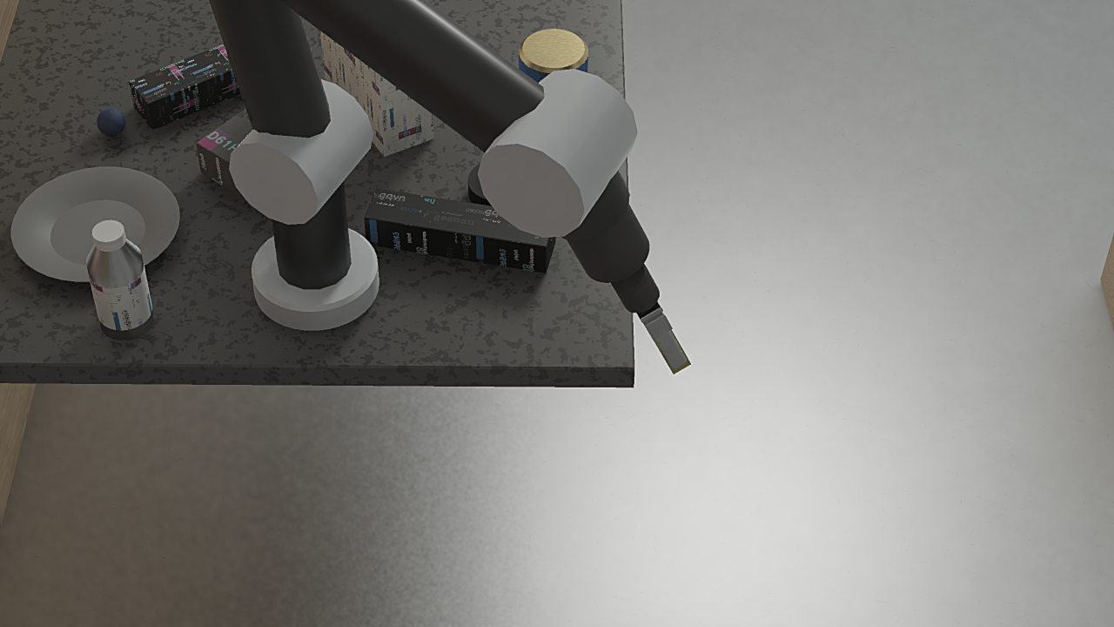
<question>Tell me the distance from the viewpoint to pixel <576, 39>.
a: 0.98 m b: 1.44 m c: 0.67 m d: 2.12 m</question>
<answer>d</answer>
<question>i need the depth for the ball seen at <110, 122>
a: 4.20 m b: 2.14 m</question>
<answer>b</answer>
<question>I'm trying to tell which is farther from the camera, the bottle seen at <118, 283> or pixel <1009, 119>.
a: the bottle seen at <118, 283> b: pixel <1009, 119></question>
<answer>b</answer>
